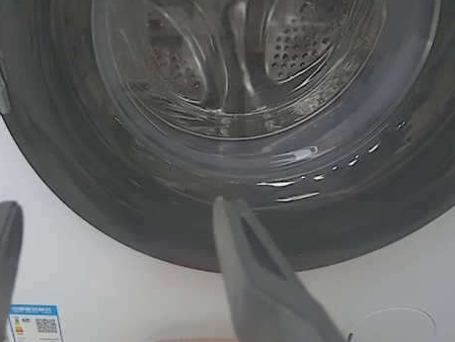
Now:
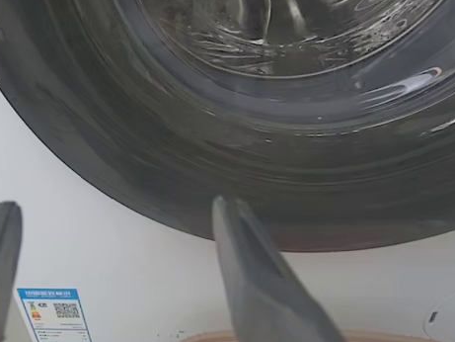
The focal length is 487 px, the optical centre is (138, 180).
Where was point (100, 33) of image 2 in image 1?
[90, 100]
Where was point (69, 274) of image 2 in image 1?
[52, 292]
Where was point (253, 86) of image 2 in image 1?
[204, 144]
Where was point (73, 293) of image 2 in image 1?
[53, 309]
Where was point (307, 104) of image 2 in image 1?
[244, 160]
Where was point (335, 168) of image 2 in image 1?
[261, 208]
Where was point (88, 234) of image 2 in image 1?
[70, 257]
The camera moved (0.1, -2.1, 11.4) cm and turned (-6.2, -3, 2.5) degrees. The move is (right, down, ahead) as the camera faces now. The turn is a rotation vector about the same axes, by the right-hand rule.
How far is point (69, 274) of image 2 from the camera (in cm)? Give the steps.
In image 1: (52, 292)
Lens distortion: small
Corrected for the turn = (52, 292) rotated by (6.2, 3, -2.5) degrees = (83, 240)
Disparity in y = 240 - 274 = -34 px
Pixels from centre = 240 - 180 = 60 px
Depth = (focal length * move down - pixels from centre * move ahead) / disparity = (487 * (-2.1) - 60 * 11.4) / (-34) = (-1022.7 - 684) / (-34) = -1706.7 / (-34) = 50.2 cm
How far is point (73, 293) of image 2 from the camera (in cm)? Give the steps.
In image 1: (53, 309)
Lens distortion: small
Corrected for the turn = (53, 309) rotated by (6.2, 3, -2.5) degrees = (85, 256)
Disparity in y = 256 - 293 = -37 px
Pixels from centre = 256 - 180 = 76 px
Depth = (focal length * move down - pixels from centre * move ahead) / disparity = (487 * (-2.1) - 76 * 11.4) / (-37) = (-1022.7 - 866.4) / (-37) = -1889.1 / (-37) = 51.1 cm
